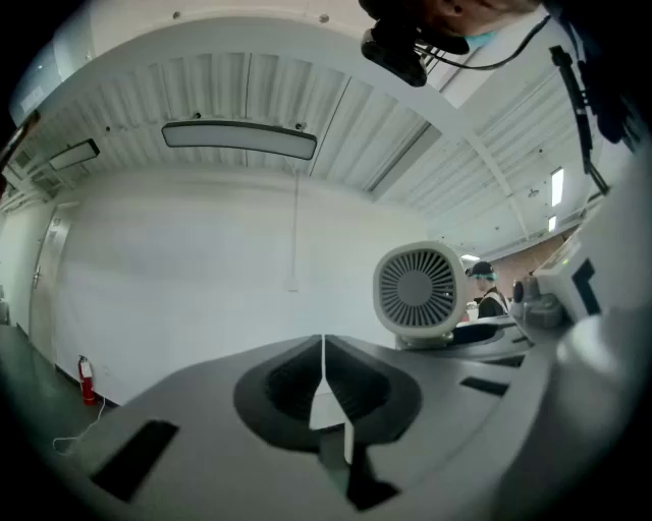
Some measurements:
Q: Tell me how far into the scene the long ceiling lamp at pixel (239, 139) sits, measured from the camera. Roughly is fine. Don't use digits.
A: Three feet.
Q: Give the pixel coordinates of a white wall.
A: (183, 266)
